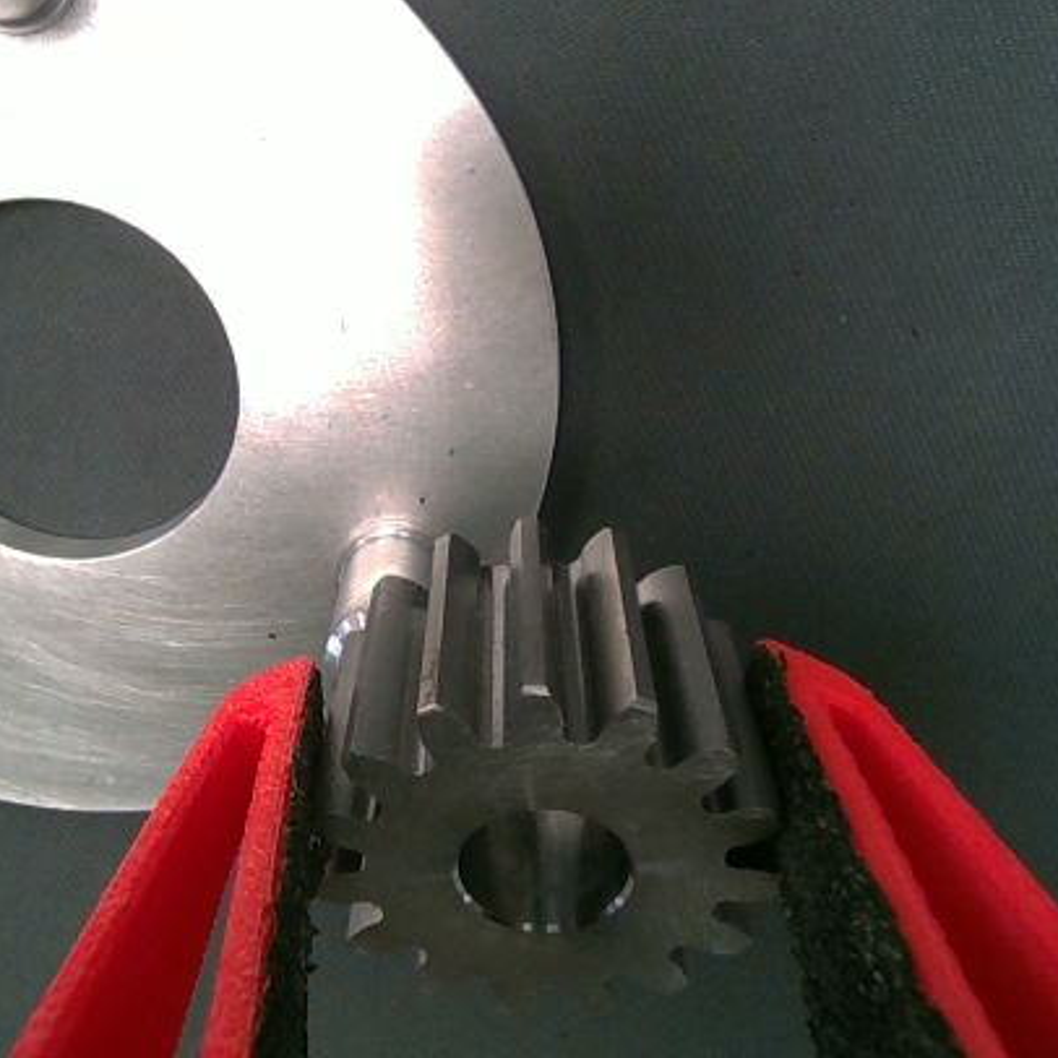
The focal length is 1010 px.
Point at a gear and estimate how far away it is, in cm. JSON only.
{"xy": [551, 772], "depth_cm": 7.9}
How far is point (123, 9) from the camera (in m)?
0.122
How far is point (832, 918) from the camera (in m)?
0.074
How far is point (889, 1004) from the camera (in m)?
0.064
